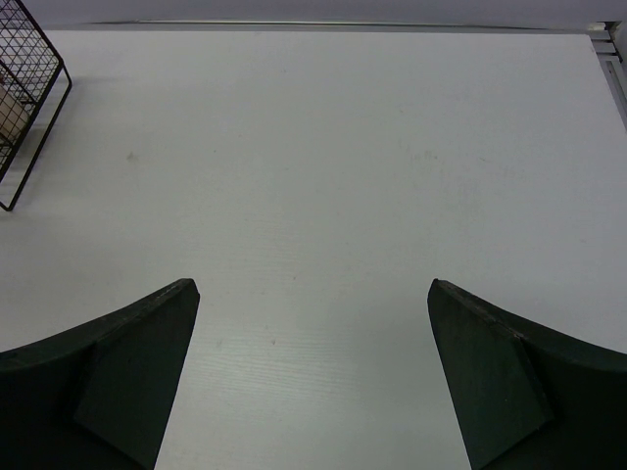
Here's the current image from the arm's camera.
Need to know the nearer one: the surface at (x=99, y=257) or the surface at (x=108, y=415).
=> the surface at (x=108, y=415)
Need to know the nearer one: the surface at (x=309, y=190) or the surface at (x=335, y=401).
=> the surface at (x=335, y=401)
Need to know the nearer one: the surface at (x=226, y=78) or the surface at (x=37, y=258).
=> the surface at (x=37, y=258)
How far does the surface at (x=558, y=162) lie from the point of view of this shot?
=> 45.1 centimetres
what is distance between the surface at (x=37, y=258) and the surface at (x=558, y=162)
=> 61.0 centimetres
